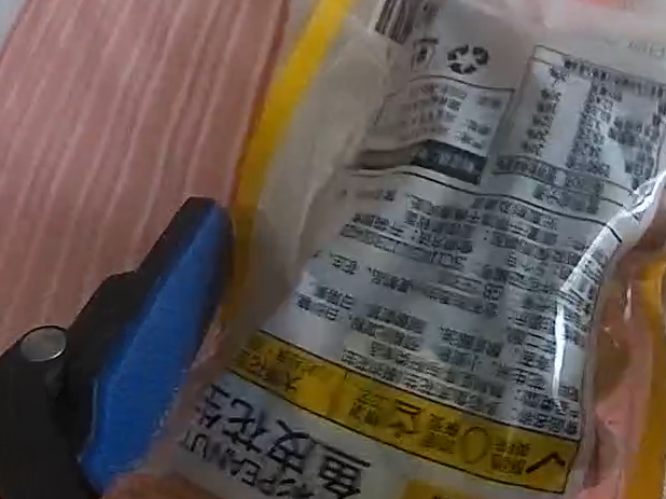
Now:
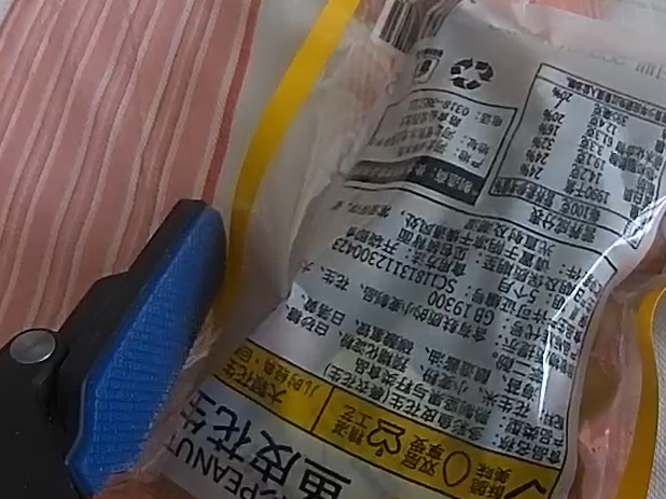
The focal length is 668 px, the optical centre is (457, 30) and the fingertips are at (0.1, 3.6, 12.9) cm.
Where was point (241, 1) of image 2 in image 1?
out of view
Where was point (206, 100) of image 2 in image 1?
[237, 80]
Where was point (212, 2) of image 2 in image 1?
out of view
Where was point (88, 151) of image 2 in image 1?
[114, 123]
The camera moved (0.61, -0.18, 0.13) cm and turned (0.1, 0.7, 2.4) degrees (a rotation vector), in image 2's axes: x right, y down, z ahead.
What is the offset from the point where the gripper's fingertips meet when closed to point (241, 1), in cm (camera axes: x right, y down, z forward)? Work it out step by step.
Match in image 1: out of view, so can't triangulate
Depth by eye: about 16.2 cm
Right of the camera: about -5.4 cm
Down from the camera: about -0.7 cm
From the fingertips = (right, down, depth) - fingertips = (-5.4, -0.7, 16.2) - (0.1, 3.6, 12.9) = (-5.5, -4.3, 3.3) cm
Would the fingertips close on that exact spot? no
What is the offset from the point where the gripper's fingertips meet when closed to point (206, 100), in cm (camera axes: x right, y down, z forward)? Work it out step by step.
Match in image 1: (237, 80)
Lens distortion: too large to triangulate
Depth by eye: about 14.4 cm
Right of the camera: about -5.7 cm
Down from the camera: about 1.6 cm
From the fingertips = (right, down, depth) - fingertips = (-5.7, 1.6, 14.4) - (0.1, 3.6, 12.9) = (-5.8, -2.0, 1.5) cm
Would the fingertips close on that exact spot? no
